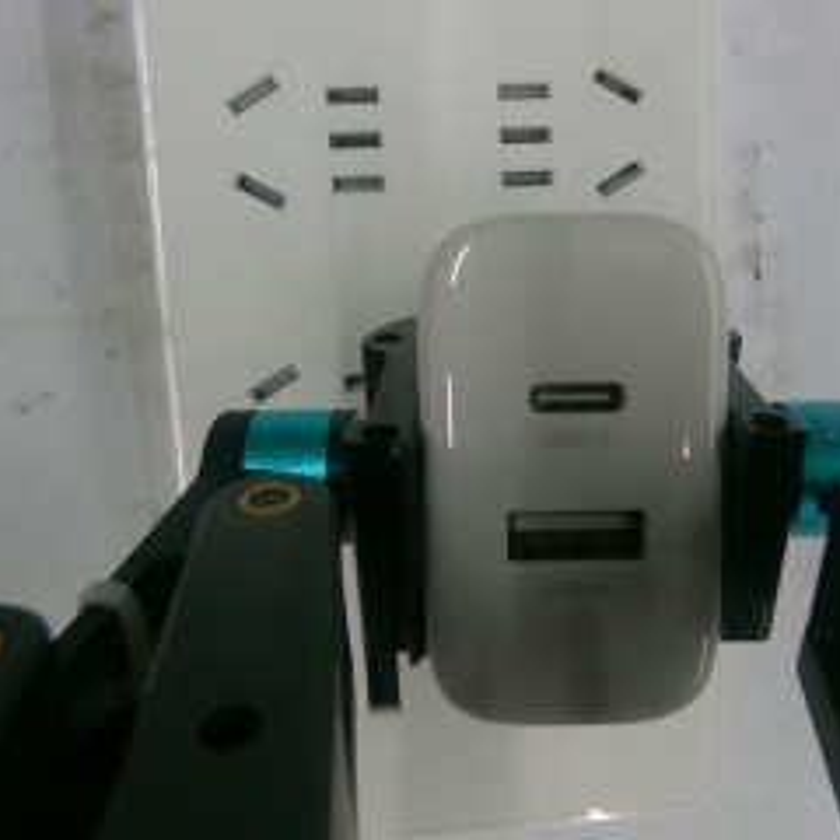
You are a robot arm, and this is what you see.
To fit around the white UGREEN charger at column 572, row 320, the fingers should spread 3 centimeters.
